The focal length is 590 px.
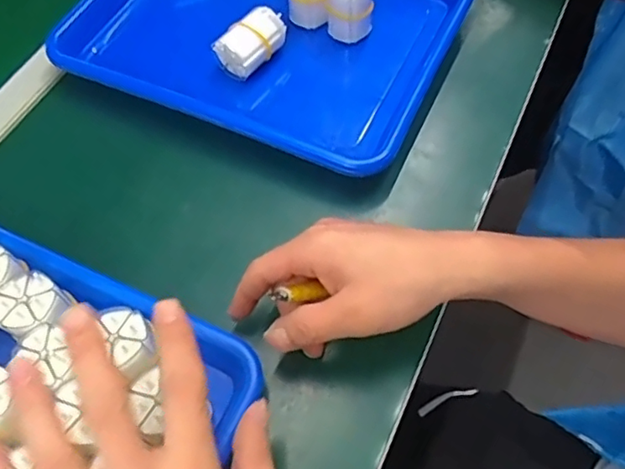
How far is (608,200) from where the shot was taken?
31.58 inches

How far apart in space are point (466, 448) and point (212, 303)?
25.8cm

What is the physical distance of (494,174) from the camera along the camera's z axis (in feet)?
1.538

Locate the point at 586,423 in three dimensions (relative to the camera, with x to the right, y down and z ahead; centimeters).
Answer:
(24.0, 16.5, 52.5)

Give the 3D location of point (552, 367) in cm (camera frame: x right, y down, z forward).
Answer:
(26.4, 14.6, 65.7)

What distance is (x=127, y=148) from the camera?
19.49 inches

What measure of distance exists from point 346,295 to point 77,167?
280 millimetres

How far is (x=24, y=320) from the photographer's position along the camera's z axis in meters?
0.357

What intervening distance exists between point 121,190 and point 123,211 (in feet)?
0.067

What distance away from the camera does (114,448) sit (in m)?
0.256

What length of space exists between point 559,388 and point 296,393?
38.3 centimetres

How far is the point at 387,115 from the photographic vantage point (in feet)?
1.581

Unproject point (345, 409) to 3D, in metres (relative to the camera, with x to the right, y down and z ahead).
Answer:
(0.021, 0.114, 0.390)

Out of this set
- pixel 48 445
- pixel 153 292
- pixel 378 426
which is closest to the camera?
pixel 48 445

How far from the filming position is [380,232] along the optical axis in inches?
14.04

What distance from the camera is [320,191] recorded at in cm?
46.7

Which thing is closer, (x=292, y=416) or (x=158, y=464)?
(x=158, y=464)

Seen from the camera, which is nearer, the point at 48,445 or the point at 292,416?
the point at 48,445

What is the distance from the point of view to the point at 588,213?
33.97 inches

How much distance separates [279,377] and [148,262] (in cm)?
13.2

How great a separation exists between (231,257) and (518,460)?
290mm

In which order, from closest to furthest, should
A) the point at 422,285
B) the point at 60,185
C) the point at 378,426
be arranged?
1. the point at 422,285
2. the point at 378,426
3. the point at 60,185

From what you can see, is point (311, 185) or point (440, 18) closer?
point (311, 185)
